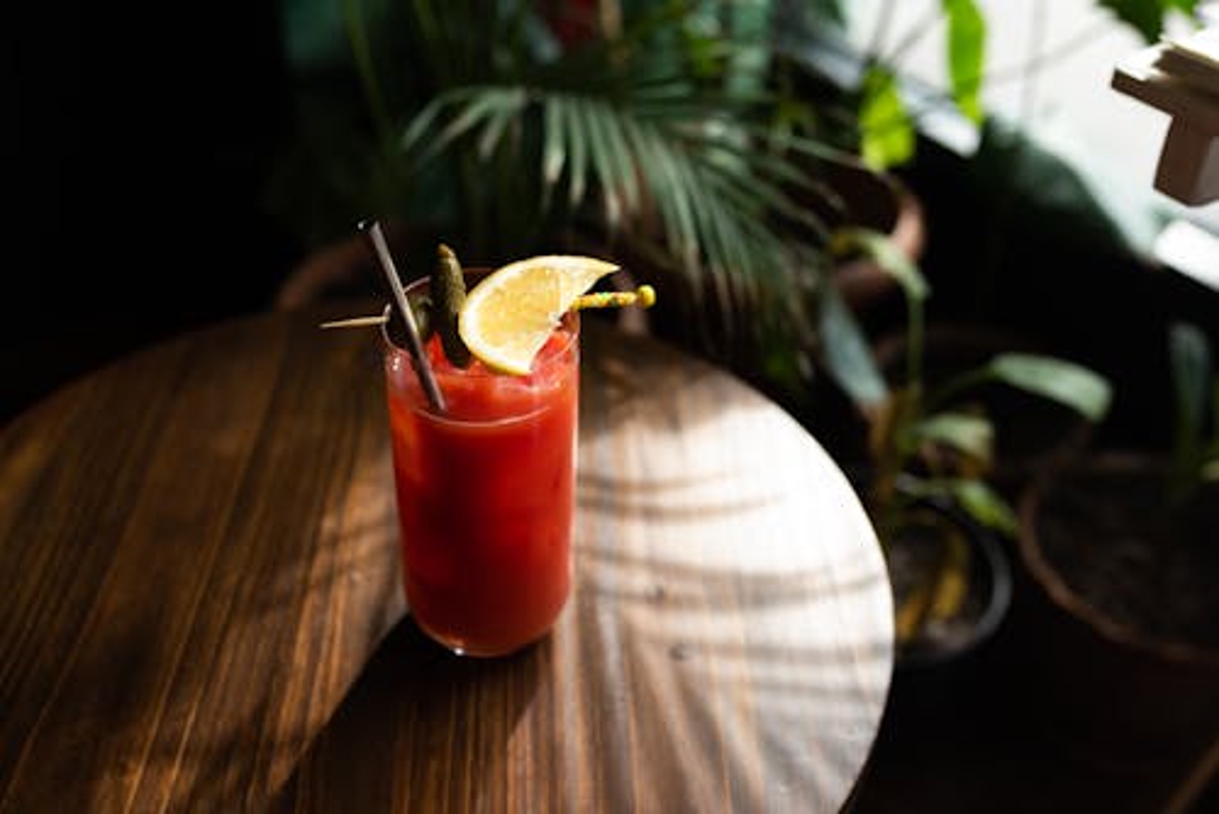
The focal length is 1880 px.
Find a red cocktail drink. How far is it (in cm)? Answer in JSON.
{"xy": [488, 495], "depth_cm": 70.5}
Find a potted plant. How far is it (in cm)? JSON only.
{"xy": [937, 469], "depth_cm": 116.8}
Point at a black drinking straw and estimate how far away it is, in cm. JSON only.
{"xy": [405, 313], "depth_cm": 66.5}
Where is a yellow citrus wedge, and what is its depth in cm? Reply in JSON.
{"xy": [525, 308], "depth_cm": 69.0}
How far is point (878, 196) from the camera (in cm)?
118.6
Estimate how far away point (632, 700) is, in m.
0.732
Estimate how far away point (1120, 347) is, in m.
1.263
